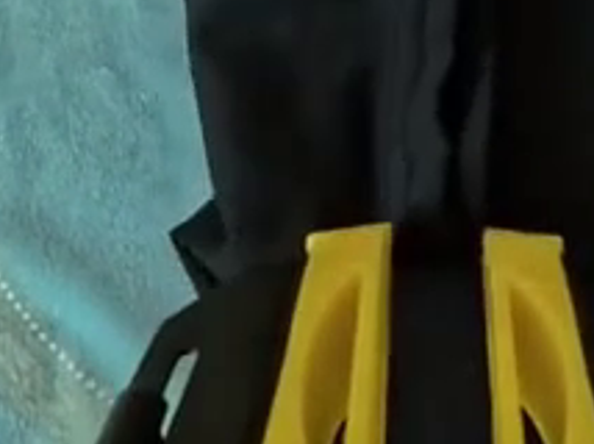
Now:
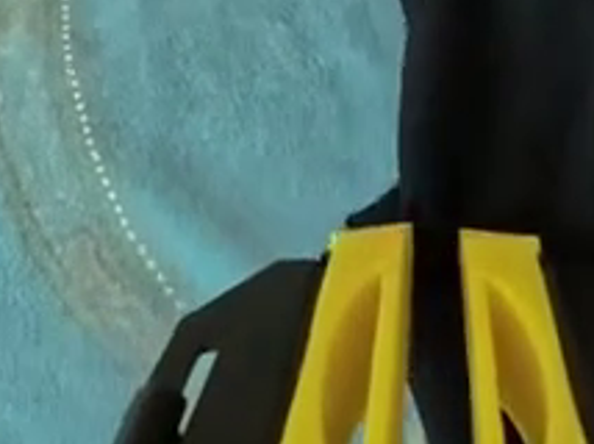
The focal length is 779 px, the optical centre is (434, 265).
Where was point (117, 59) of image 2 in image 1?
out of view
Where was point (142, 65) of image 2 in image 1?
out of view
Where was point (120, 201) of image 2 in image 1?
out of view
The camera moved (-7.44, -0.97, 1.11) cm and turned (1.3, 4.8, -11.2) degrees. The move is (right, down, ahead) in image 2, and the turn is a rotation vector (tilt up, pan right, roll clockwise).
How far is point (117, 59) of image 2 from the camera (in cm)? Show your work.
Same point in image 1: out of view, so can't triangulate
Depth: about 23.1 cm
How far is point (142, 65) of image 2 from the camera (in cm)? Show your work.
Same point in image 1: out of view, so can't triangulate
Depth: about 23.1 cm
